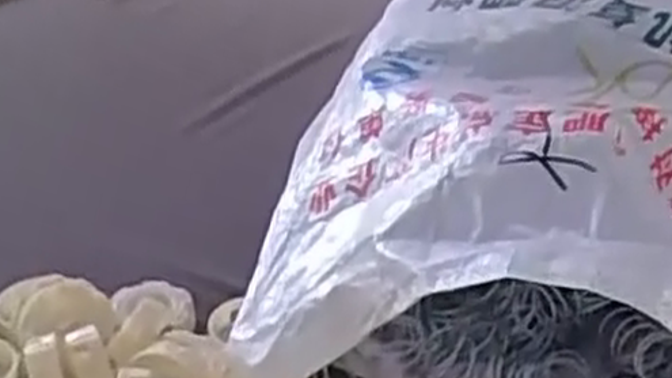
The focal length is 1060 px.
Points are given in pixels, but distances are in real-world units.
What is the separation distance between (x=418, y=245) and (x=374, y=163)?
0.13 meters

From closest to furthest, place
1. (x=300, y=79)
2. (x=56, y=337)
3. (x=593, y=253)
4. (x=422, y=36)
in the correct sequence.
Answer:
(x=593, y=253), (x=56, y=337), (x=422, y=36), (x=300, y=79)

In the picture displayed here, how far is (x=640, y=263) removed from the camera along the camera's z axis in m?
0.58

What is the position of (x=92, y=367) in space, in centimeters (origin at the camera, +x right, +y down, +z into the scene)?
(-16.2, 12.0, 75.7)

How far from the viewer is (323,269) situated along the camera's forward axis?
2.294 feet

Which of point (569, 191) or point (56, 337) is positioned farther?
point (56, 337)

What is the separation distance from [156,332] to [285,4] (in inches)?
30.53

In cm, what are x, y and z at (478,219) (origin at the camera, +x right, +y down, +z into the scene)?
(8.5, 1.8, 62.7)

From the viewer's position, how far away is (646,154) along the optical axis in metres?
0.68

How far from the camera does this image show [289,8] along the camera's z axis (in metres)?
1.48

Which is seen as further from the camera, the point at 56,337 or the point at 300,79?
the point at 300,79

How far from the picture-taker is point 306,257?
0.74 meters

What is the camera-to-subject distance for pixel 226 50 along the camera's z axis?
4.702ft

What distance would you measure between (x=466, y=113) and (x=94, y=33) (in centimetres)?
75.4

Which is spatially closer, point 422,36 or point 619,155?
point 619,155

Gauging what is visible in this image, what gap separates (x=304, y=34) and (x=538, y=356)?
809mm

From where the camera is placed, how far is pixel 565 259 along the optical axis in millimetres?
576

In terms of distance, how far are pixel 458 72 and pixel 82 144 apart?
24.77 inches

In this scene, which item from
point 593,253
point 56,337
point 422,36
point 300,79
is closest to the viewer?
point 593,253

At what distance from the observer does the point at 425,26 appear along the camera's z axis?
855 millimetres

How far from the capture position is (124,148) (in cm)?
130.4

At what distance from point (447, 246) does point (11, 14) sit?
807 mm

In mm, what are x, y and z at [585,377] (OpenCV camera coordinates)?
(186, 141, 783)
